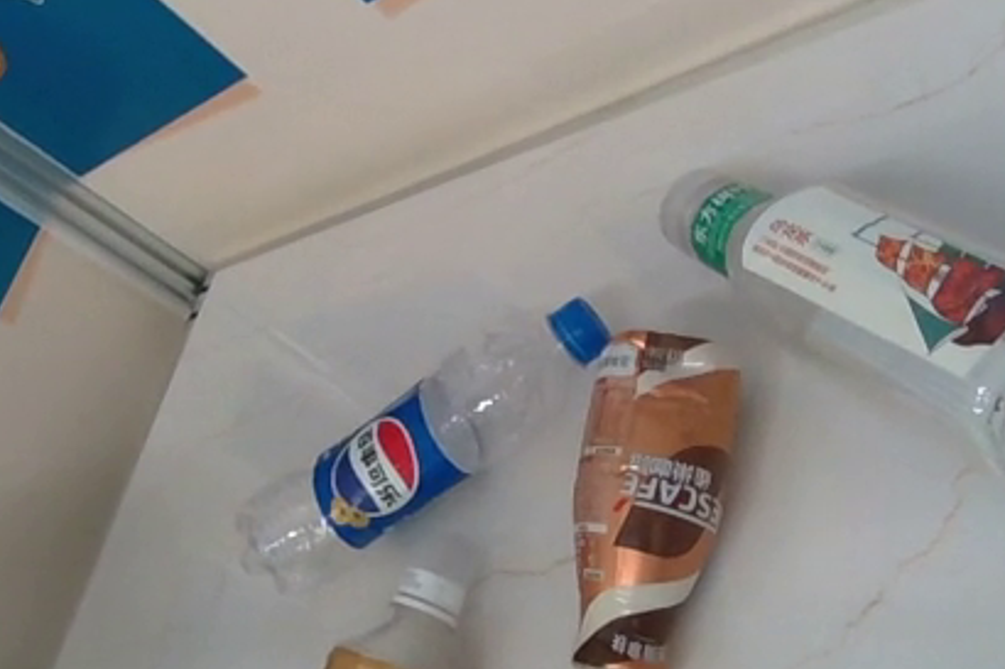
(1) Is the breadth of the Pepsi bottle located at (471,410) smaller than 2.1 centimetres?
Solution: No
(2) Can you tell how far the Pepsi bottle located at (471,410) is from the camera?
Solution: Its depth is about 47.4 centimetres.
